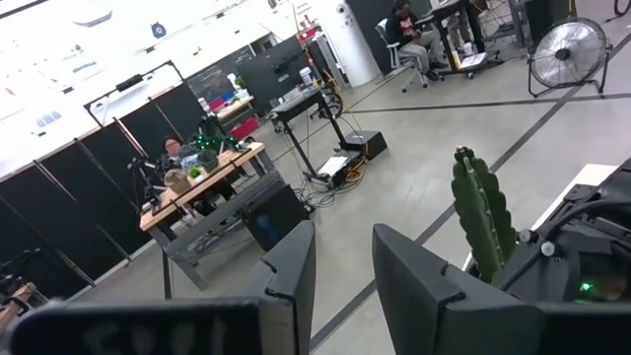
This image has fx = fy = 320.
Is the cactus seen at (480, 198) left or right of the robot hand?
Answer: Right.
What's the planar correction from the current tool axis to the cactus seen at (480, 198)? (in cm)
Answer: 21.2 cm right and 11.7 cm down.
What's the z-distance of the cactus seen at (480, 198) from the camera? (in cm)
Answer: 43.7 cm.
